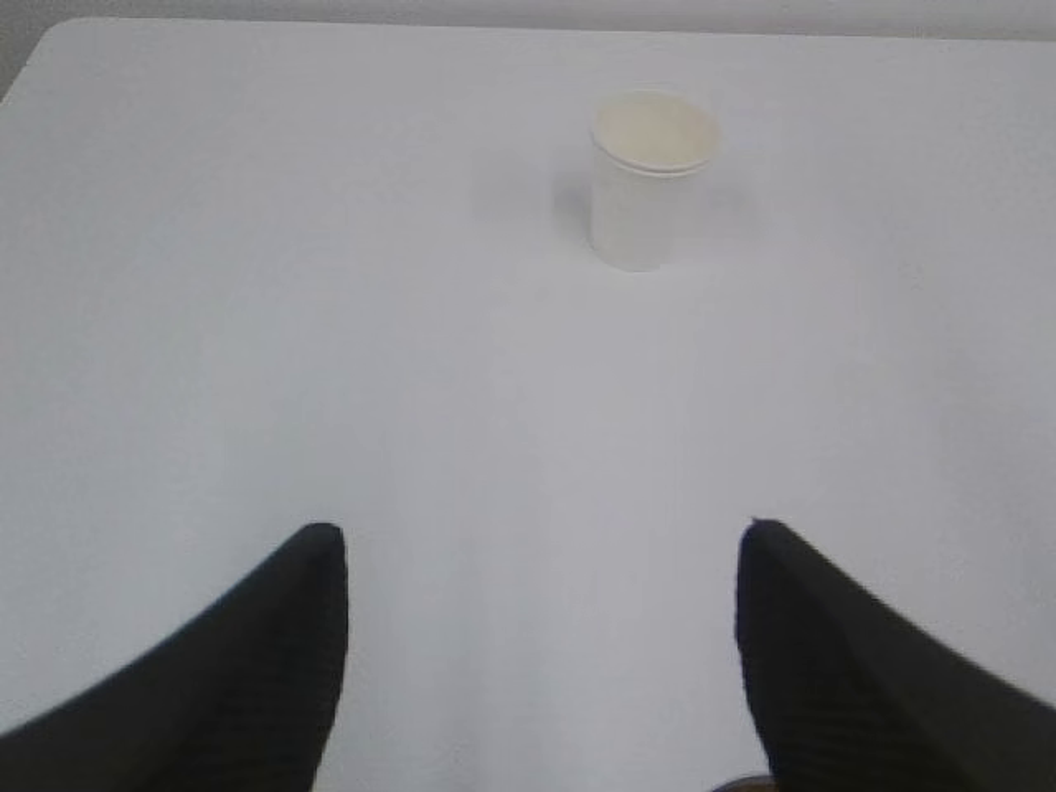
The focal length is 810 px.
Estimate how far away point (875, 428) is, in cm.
43.9
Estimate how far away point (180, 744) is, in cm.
6.9
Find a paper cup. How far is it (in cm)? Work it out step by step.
Location: (654, 139)
Opposite edges: (601, 256), (672, 94)
Apparent span = √((672 − 601)² + (256 − 94)²) = 177 px
Real span ≈ 10.2 cm
Distance = focal length × real span / apparent span = 810 × 10.2 / 177 = 46.7 cm
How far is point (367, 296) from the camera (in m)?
0.482
